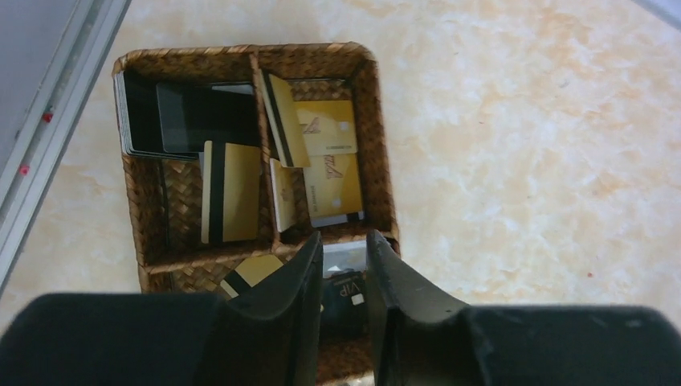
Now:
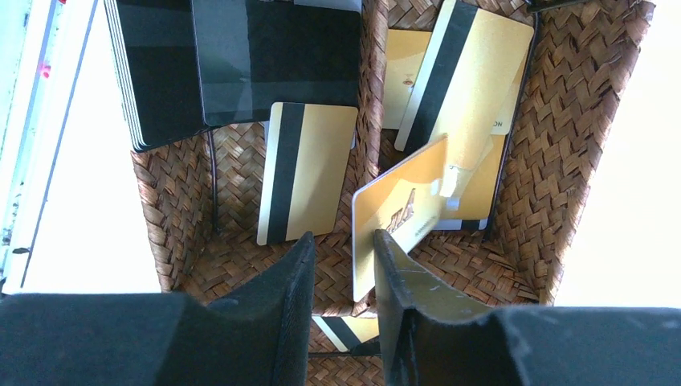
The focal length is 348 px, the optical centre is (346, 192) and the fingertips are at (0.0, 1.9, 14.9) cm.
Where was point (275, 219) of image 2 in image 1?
[213, 226]
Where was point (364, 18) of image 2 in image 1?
[256, 97]
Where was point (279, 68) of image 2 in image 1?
[207, 122]
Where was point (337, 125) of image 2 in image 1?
[248, 156]
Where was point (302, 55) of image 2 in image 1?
[220, 116]
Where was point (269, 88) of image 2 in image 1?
[202, 133]
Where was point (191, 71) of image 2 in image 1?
[156, 119]
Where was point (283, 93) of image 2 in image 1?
[211, 136]
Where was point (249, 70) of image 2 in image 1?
[186, 123]
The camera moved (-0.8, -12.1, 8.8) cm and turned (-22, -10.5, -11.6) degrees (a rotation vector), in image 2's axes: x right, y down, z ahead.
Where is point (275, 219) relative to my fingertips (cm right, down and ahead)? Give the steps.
In image 1: (213, 226)
Lens distortion: small
Without the rotation = (213, 226) rotated by (22, 10.5, 11.6) degrees = (287, 70)
Disparity in y = 70 - 219 = -149 px
Pixels from centre = 70 - 192 = -122 px
Depth = (focal length · move down - pixels from centre · move ahead) / disparity = (348 · (-12.1) - (-122) · 8.8) / (-149) = (-4210.8 - (-1073.6)) / (-149) = -3137.2 / (-149) = 21.1 cm
Right of the camera = (x - centre x) · depth / focal length = (275 - 346) · 21.1 / 348 = -4.3 cm
Down from the camera = (y - centre y) · depth / focal length = (219 - 192) · 21.1 / 348 = 1.6 cm
Offset = (right, down, depth) - fingertips = (-4.3, 1.6, 21.1) - (0.0, 1.9, 14.9) = (-4.3, -0.3, 6.2) cm
Between the fingers? no
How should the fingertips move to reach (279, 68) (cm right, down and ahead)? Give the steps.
In image 1: (207, 122)
Lens distortion: small
Without the rotation = (207, 122) rotated by (22, 10.5, 11.6) degrees = (292, -53)
Disparity in y = -53 - 68 = -121 px
Pixels from centre = -53 - 192 = -245 px
Depth = (focal length · move down - pixels from centre · move ahead) / disparity = (348 · (-12.1) - (-245) · 8.8) / (-121) = (-4210.8 - (-2156)) / (-121) = -2054.8 / (-121) = 17.0 cm
Right of the camera = (x - centre x) · depth / focal length = (279 - 346) · 17.0 / 348 = -3.3 cm
Down from the camera = (y - centre y) · depth / focal length = (68 - 192) · 17.0 / 348 = -6.1 cm
Offset = (right, down, depth) - fingertips = (-3.3, -6.1, 17.0) - (0.0, 1.9, 14.9) = (-3.3, -8.0, 2.1) cm
Between the fingers? no
